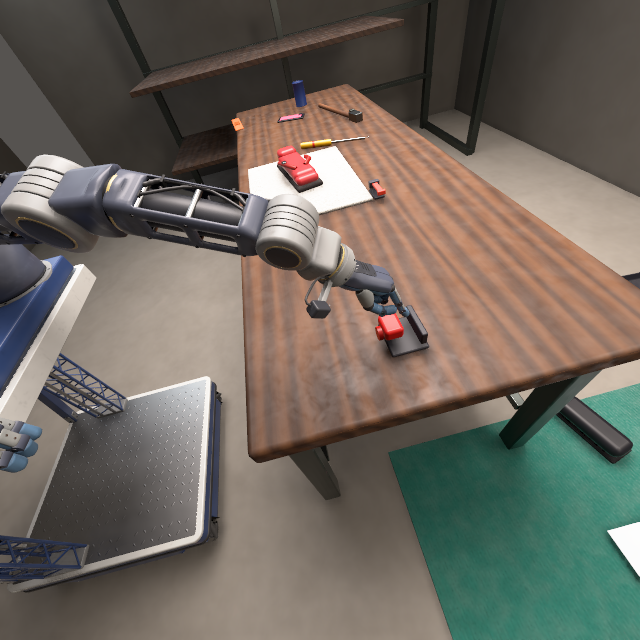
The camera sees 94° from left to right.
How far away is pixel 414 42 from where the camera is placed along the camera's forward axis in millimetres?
2865

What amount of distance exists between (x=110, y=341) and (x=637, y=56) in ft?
11.404

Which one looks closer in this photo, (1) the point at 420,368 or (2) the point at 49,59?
(1) the point at 420,368

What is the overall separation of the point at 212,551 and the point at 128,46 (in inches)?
145.03

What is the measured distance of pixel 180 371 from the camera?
1561mm

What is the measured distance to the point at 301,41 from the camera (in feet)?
6.640

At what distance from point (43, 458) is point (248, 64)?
2.465 metres

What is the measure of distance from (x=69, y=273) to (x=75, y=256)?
2512mm

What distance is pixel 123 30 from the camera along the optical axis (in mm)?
2217

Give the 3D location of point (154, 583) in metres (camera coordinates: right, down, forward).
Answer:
(-0.555, 0.884, 0.989)

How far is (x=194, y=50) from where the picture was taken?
2604 mm

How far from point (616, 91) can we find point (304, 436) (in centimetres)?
275.9

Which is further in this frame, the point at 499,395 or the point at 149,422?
the point at 149,422

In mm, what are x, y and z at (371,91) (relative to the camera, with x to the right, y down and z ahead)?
(489, -2168, 2797)

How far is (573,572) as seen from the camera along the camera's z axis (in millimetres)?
832

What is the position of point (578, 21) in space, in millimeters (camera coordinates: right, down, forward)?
(1667, -1925, 1901)

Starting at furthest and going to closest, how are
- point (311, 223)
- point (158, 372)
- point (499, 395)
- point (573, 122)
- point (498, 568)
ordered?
point (573, 122) > point (158, 372) > point (498, 568) > point (499, 395) > point (311, 223)

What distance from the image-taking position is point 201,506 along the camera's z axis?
95.3 cm

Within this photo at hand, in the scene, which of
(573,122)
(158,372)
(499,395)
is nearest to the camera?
(499,395)

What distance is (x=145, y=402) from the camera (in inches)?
49.29

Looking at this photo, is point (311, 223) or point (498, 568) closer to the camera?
point (311, 223)

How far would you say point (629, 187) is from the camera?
1869 mm

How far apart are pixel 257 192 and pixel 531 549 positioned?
57.99 inches
